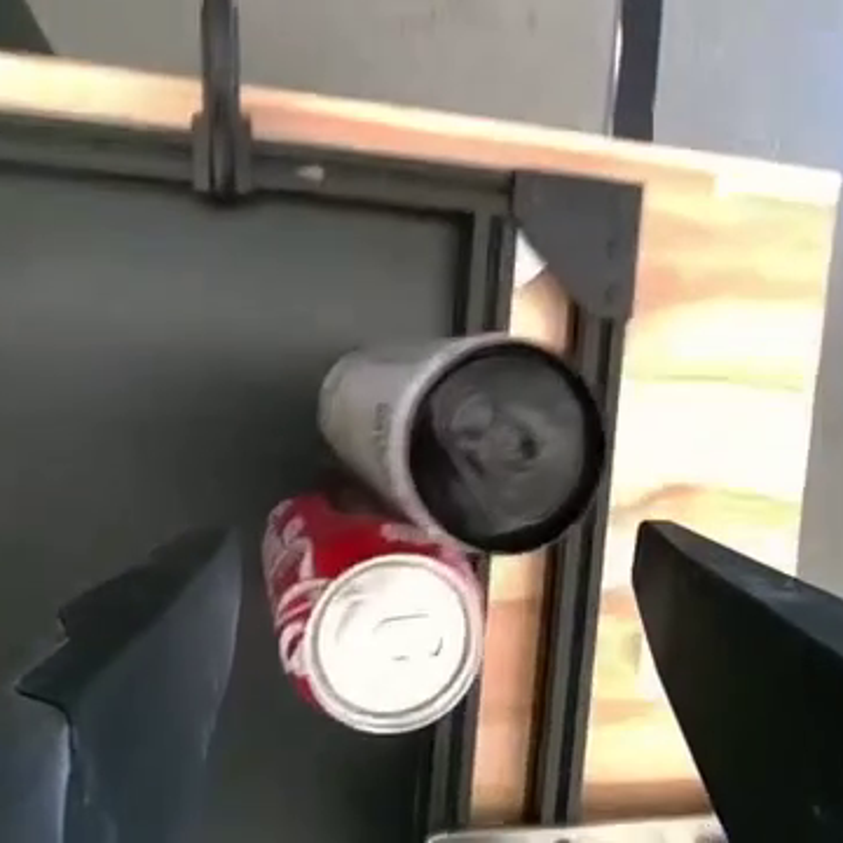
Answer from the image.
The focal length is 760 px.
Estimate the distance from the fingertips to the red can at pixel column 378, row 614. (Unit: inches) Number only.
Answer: 4.6
